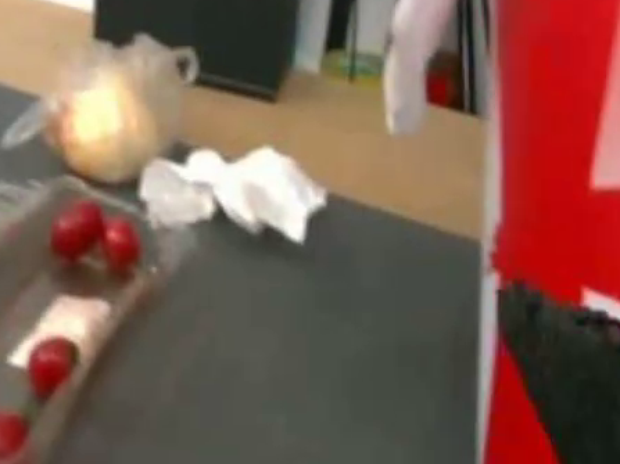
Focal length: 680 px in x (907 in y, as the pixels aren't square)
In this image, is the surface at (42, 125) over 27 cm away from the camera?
Yep

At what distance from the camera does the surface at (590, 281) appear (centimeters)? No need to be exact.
About 20 cm from the camera.

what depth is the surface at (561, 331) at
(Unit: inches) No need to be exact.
About 4 in.

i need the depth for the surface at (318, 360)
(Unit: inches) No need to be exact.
Depth: 15 in.

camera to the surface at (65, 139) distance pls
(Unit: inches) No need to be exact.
The surface at (65, 139) sits about 19 in away.

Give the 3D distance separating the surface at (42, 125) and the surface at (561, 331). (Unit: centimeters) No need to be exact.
Straight line: 48 cm.

